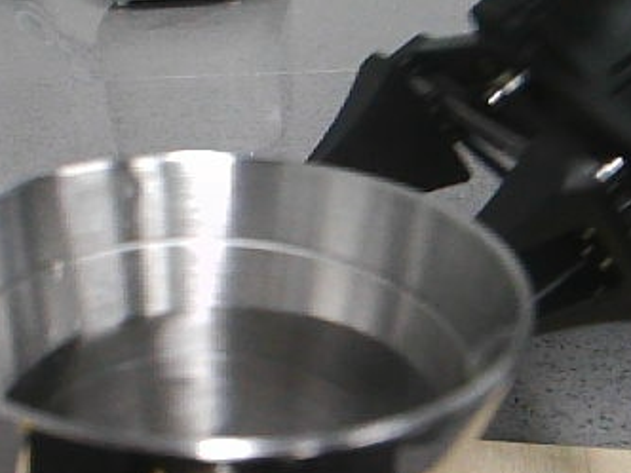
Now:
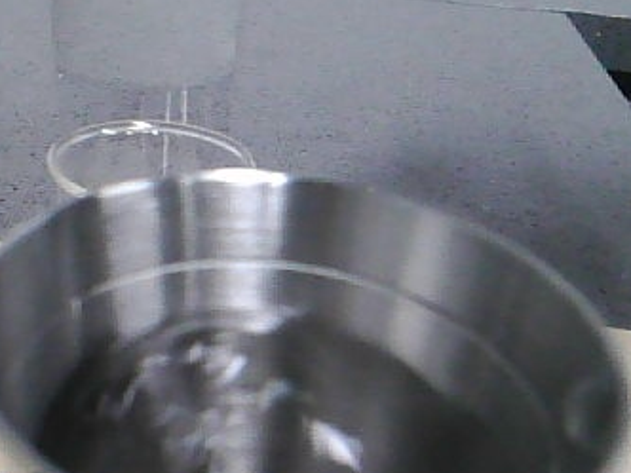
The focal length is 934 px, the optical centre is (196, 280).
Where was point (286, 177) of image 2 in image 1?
moved
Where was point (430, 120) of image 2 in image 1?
hidden
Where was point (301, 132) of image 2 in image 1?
hidden
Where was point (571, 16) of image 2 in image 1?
hidden
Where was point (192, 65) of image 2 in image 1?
hidden
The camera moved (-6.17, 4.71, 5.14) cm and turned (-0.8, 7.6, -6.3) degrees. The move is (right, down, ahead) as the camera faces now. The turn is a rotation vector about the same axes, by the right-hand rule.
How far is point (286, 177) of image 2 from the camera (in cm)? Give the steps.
Match in image 1: it moved, so can't triangulate
Depth by eye ≈ 11.3 cm
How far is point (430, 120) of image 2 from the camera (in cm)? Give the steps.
Match in image 1: hidden, so can't triangulate
Depth by eye ≈ 48.0 cm
